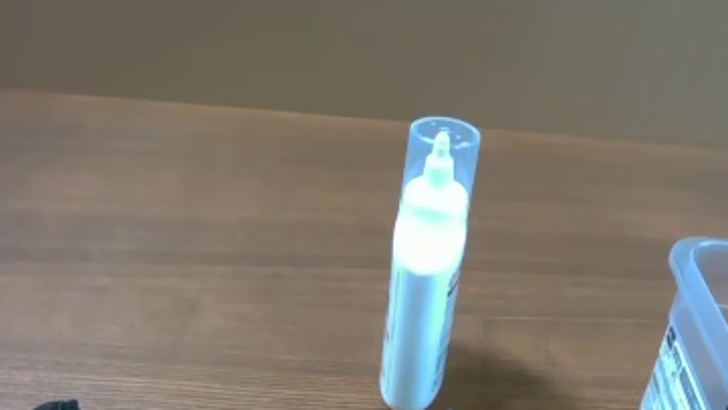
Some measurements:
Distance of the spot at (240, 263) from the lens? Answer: 41.8 centimeters.
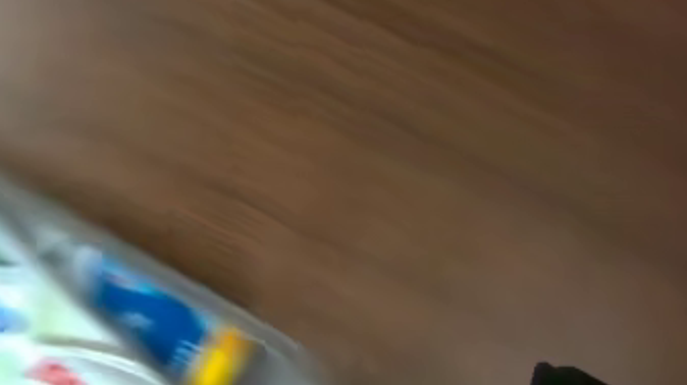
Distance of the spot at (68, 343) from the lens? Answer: 22.4 centimeters.
